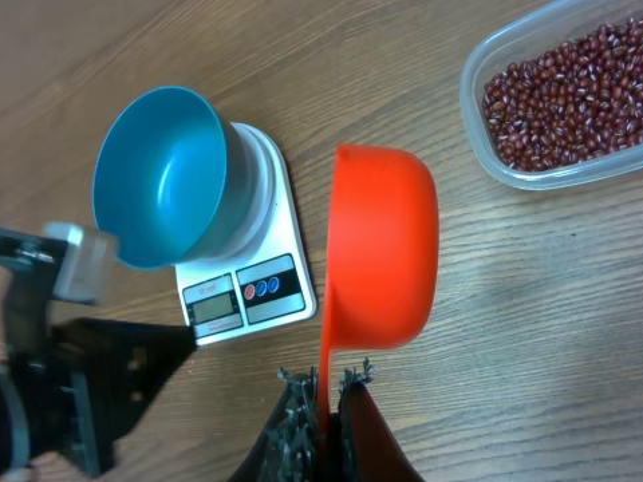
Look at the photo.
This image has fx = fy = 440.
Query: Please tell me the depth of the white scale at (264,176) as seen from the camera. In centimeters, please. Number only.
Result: 41.5
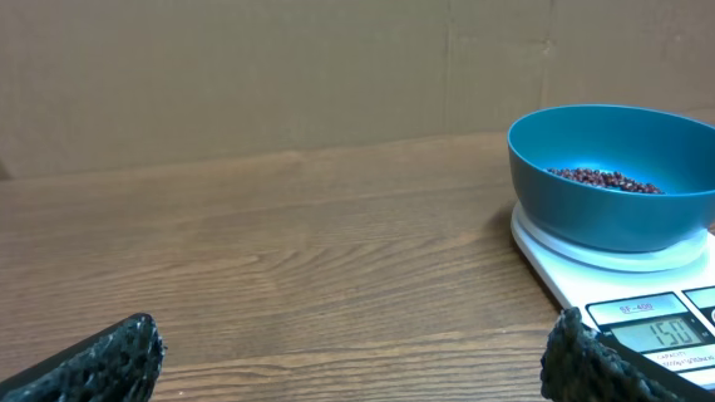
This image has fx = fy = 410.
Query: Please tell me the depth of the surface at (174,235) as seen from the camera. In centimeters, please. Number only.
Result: 44.5
